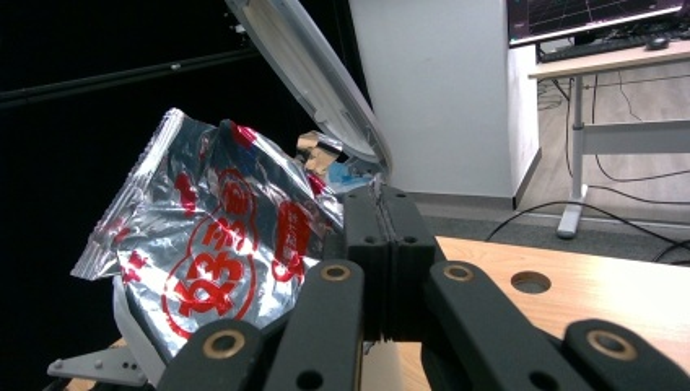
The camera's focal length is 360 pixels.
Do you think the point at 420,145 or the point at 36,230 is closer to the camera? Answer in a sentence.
The point at 36,230 is closest.
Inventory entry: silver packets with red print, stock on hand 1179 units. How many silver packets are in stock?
There are 1179 units in stock.
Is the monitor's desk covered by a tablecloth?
No, it's bare.
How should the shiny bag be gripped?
Pinch it gently by a crimped edge so the thin material doesn't tear.
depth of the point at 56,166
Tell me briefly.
Around 1.03 metres.
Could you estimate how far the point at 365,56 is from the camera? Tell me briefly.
Approximately 1.98 metres.
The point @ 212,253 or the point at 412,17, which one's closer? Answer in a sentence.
That would be the point @ 212,253.
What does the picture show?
A dark gripper is in front of a silver bag with red printing, with an open lid behind it and a desk with a monitor in the background.
